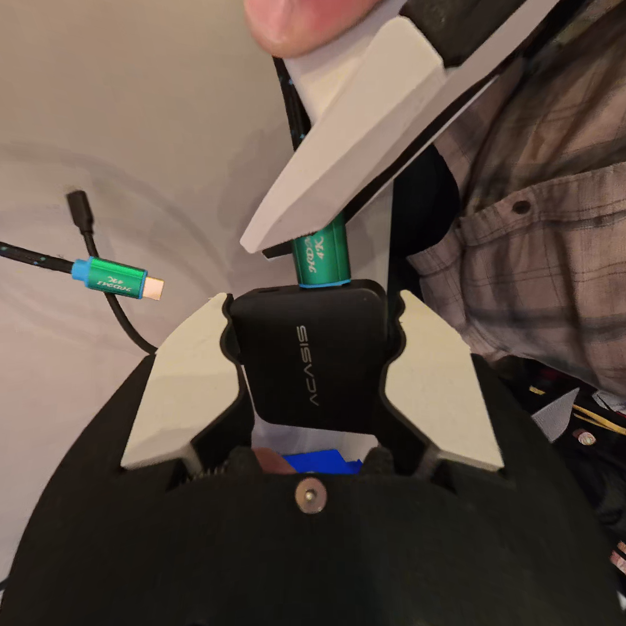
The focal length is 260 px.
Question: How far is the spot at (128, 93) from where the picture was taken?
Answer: 174mm from the camera.

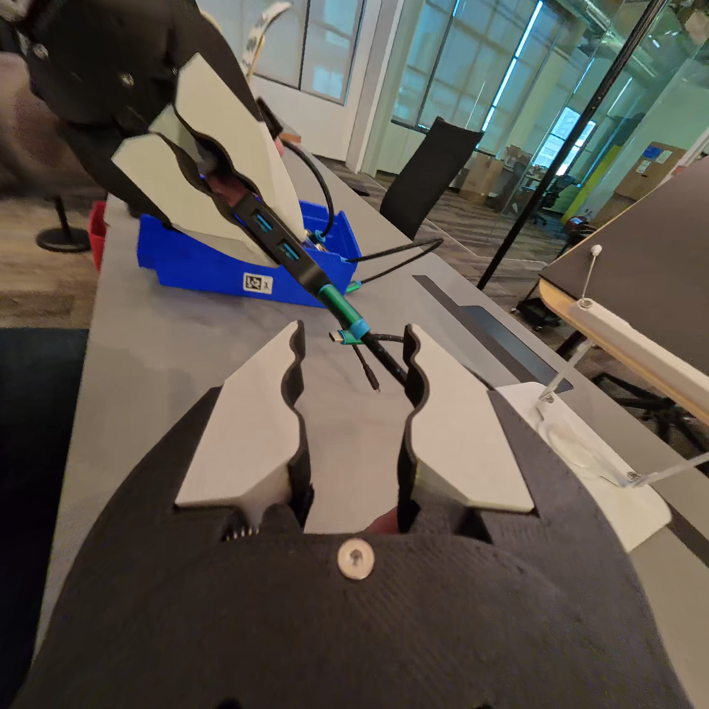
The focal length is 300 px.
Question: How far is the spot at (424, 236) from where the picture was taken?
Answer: 3400mm from the camera.

